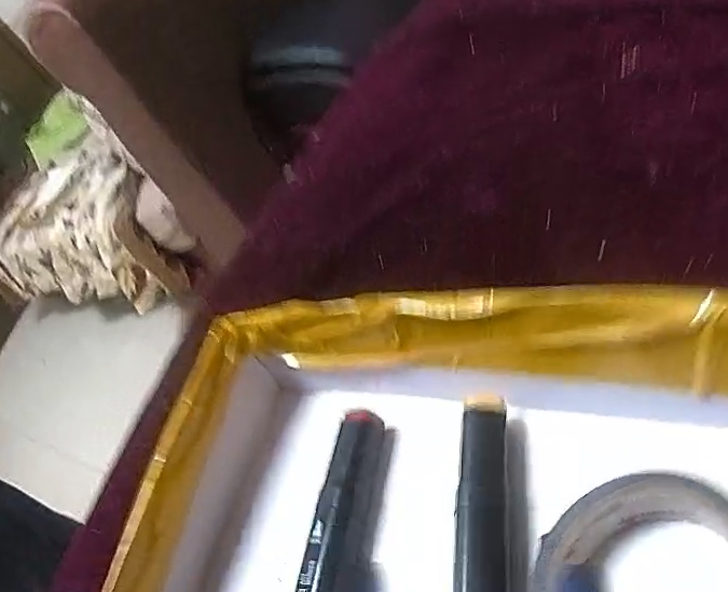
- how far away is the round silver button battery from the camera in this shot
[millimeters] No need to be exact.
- Not found
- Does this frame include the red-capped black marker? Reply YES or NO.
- YES
